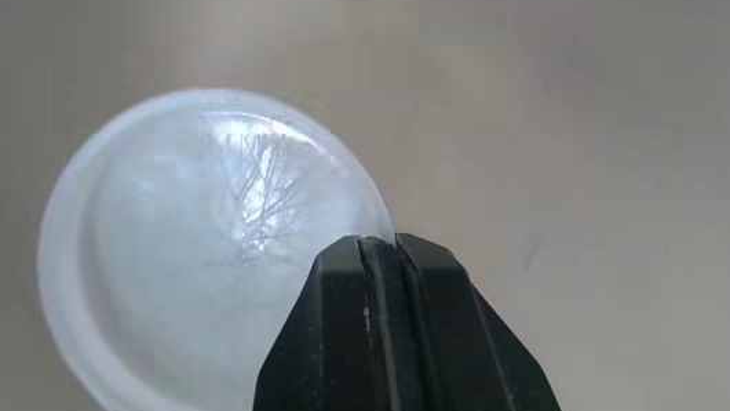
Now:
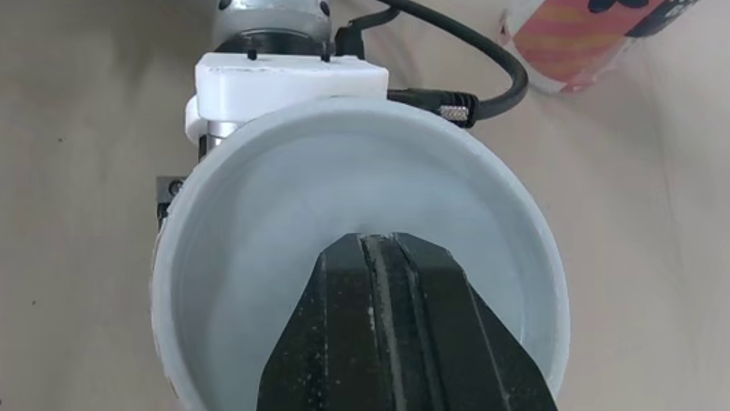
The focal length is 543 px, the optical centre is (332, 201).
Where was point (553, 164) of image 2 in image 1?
out of view
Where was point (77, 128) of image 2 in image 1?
out of view
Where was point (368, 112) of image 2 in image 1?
moved
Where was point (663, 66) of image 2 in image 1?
out of view
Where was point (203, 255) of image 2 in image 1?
moved
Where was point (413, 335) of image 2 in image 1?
on the gripper
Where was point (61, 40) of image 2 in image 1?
out of view
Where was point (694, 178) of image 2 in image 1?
out of view
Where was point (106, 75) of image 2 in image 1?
out of view
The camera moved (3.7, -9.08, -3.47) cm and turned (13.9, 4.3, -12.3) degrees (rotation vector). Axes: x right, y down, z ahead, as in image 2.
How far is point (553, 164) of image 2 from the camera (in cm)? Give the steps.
In image 1: out of view, so can't triangulate
Depth ≈ 27.2 cm
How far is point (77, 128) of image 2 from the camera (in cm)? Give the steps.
In image 1: out of view, so can't triangulate
Depth ≈ 22.7 cm
